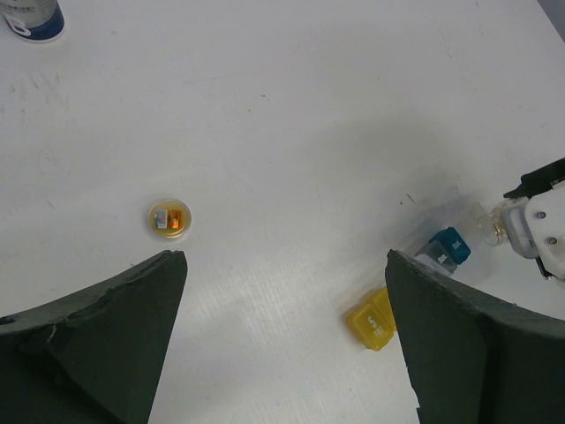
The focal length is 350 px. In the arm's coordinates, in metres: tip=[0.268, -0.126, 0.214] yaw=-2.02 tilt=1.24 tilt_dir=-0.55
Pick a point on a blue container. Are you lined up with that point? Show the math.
Blue container: at (36, 21)
Going straight down, the gripper lands at: (224, 302)
Error right in the image ≈ -0.200 m
Error up in the image ≈ 0.248 m
Image right, in the arm's axes = (cos(yaw), sin(yaw)) = (cos(-2.02), sin(-2.02)) = (-0.434, -0.901)
Image up, in the arm's axes = (-sin(yaw), cos(yaw)) = (0.901, -0.434)
Move = error right × image right + error up × image up = -0.200 × (-0.434, -0.901) + 0.248 × (0.901, -0.434) = (0.310, 0.073) m
New position = tip + move = (0.268, -0.126) + (0.310, 0.073) = (0.578, -0.053) m
Distance to move = √(0.310² + 0.073²) = 0.318 m
Lined up (within 0.02 m)? 0.318 ≥ 0.02, so no
